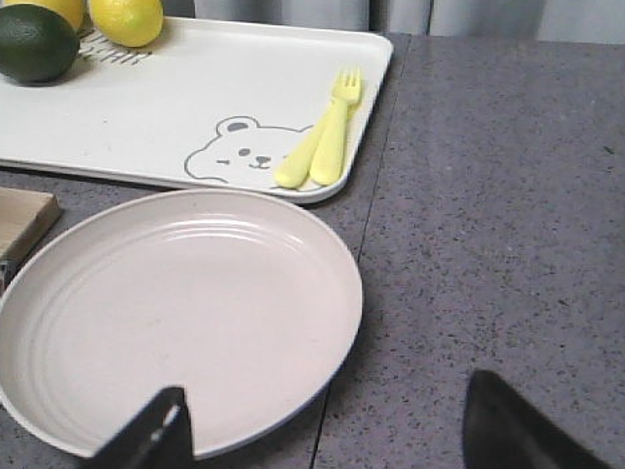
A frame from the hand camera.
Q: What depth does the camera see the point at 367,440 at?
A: 12.3 inches
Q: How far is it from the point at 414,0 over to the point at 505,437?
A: 24.7 inches
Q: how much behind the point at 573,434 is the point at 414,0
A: 13.8 inches
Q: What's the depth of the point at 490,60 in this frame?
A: 24.0 inches
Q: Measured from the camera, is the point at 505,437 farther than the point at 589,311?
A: no
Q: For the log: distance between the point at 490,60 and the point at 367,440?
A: 16.5 inches
